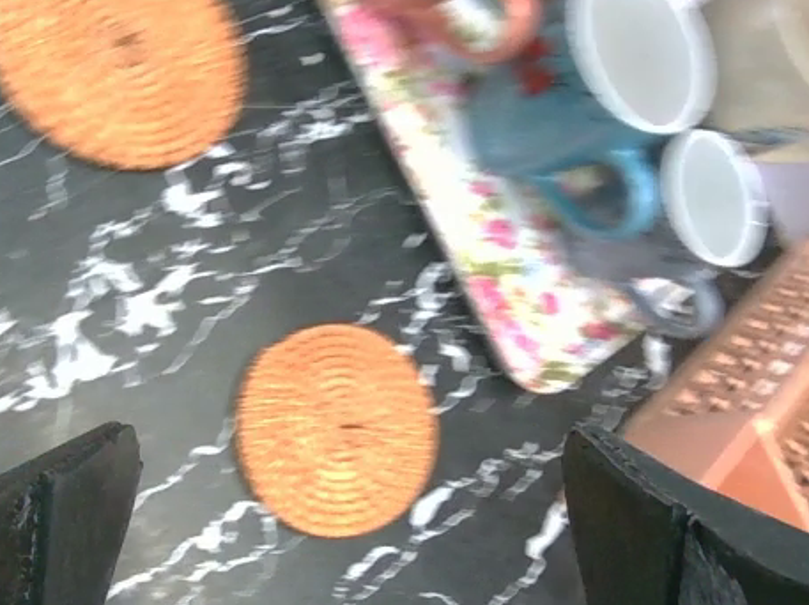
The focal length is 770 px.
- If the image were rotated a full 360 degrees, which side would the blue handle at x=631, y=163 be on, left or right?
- right
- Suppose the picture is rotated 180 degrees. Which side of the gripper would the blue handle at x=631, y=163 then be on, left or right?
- left
